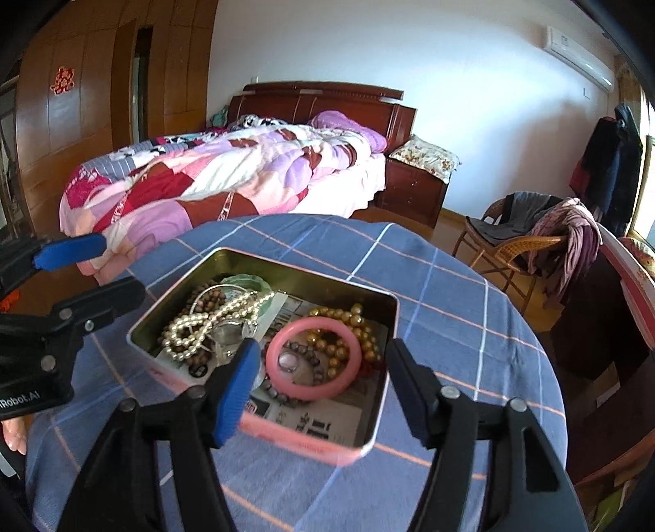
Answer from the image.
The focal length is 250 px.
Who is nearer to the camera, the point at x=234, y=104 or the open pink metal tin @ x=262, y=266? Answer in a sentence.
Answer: Of the two, the point at x=234, y=104 and the open pink metal tin @ x=262, y=266, the one nearest the camera is the open pink metal tin @ x=262, y=266.
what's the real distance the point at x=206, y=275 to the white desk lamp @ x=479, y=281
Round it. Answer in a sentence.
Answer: I can't tell, because I don't see any white desk lamp.
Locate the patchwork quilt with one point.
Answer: x=229, y=176
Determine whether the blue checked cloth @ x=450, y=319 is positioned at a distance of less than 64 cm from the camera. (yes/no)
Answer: Yes.
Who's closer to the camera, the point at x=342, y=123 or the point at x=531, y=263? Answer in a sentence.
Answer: Of the two, the point at x=342, y=123 and the point at x=531, y=263, the one nearest the camera is the point at x=531, y=263.
